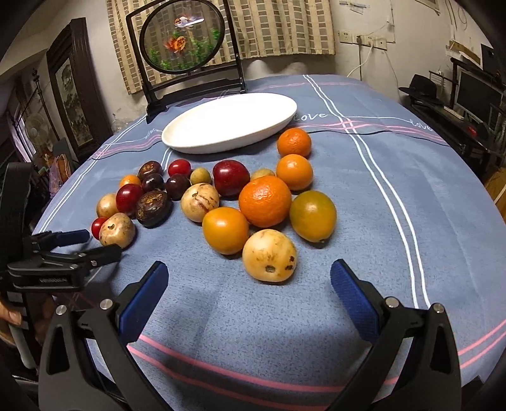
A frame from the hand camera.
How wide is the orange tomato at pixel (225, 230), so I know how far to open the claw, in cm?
3.7 centimeters.
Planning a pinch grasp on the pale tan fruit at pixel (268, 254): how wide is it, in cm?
3.7 centimeters.
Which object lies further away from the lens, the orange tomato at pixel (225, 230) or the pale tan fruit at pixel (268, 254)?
The orange tomato.
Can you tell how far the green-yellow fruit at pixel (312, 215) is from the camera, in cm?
13.6 centimeters.
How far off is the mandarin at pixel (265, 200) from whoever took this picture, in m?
0.150 meters.
